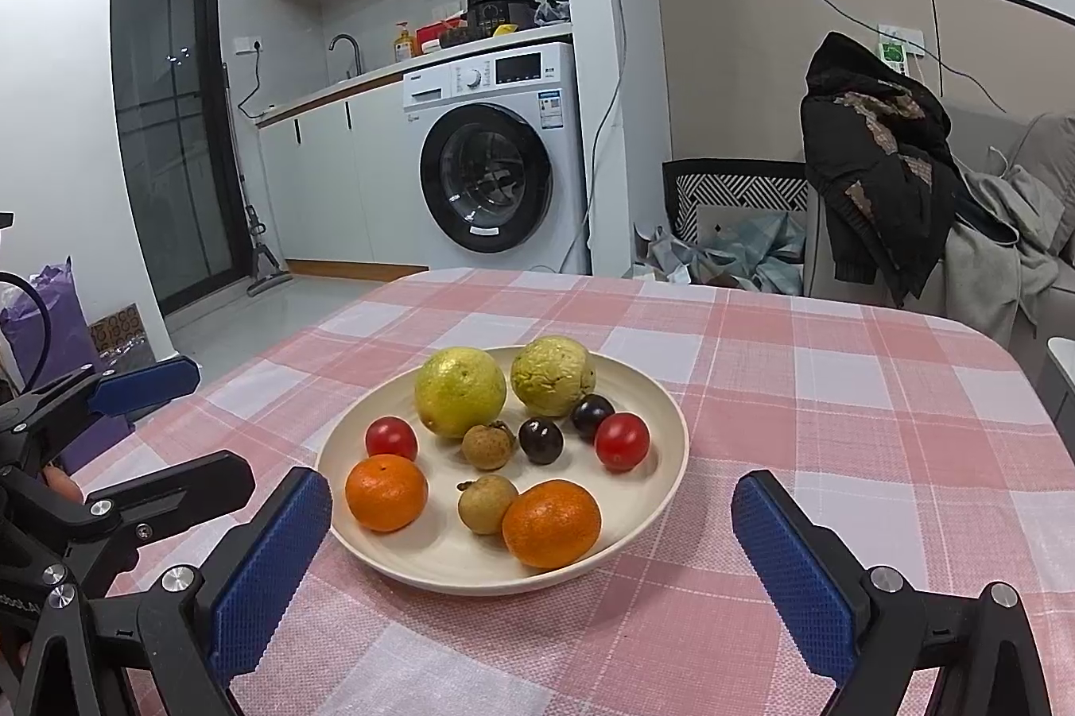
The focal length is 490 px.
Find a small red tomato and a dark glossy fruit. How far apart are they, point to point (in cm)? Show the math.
Small red tomato: at (621, 445), depth ≈ 23.7 cm
Dark glossy fruit: at (541, 442), depth ≈ 25.2 cm
Gap across the image ≈ 3.9 cm
Depth gap = 25.2 - 23.7 = 1.5 cm
Straight-line distance = √(gap across the image² + depth gap²) = √(3.9² + 1.5²) = 4.2 cm
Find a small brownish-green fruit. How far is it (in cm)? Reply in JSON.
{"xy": [484, 499], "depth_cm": 20.7}
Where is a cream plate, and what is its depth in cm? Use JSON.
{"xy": [431, 553], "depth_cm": 20.8}
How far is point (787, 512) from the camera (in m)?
0.087
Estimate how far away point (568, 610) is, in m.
0.178
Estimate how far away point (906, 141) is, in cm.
76.5
